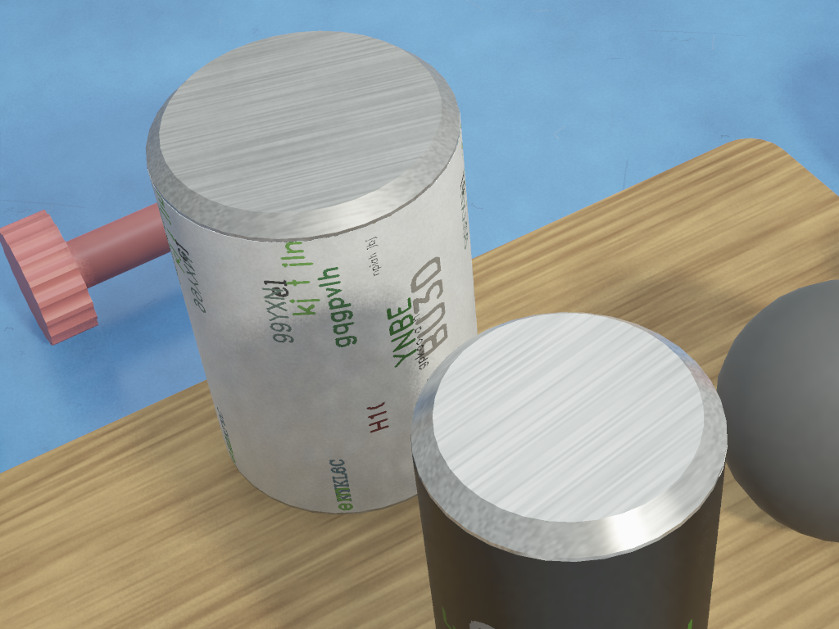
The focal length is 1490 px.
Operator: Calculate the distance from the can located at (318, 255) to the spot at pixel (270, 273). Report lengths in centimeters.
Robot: roughly 1.2 centimeters
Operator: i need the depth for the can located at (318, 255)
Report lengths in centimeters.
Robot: 32.8 centimeters, roughly.
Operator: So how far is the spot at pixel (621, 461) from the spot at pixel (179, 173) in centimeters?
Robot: 14.0 centimeters or so.
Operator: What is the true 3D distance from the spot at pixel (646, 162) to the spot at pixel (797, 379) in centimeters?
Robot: That's roughly 15.9 centimeters.
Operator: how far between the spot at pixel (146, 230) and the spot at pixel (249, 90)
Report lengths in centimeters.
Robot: I get 10.8 centimeters.
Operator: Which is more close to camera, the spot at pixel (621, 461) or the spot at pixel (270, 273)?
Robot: The spot at pixel (621, 461) is the nearer one.
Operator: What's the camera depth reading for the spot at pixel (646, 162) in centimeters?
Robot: About 49.1 centimeters from the camera.
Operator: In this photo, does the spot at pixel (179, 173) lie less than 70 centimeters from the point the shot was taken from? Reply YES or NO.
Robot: YES
